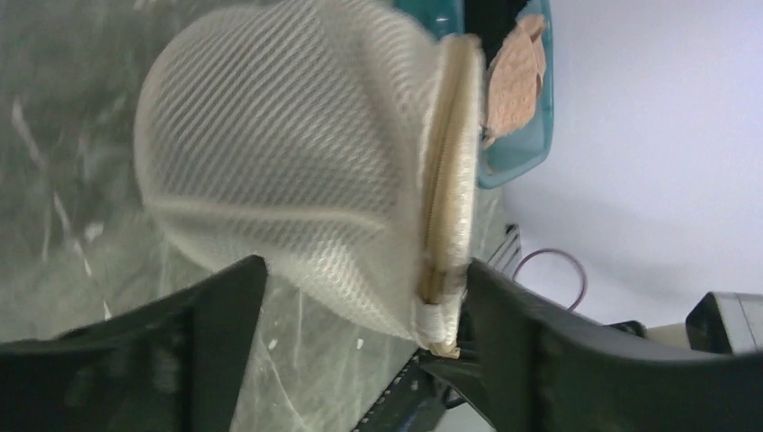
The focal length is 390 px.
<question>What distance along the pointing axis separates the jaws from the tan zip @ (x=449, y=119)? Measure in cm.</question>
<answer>Still 2.4 centimeters.</answer>
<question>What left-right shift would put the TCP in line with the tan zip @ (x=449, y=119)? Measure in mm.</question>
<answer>Best guess: 28 millimeters to the right.</answer>
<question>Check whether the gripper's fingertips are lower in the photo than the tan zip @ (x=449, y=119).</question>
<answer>Yes.</answer>
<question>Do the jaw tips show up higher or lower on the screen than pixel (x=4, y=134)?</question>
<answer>In the photo, the jaw tips appear lower than pixel (x=4, y=134).</answer>
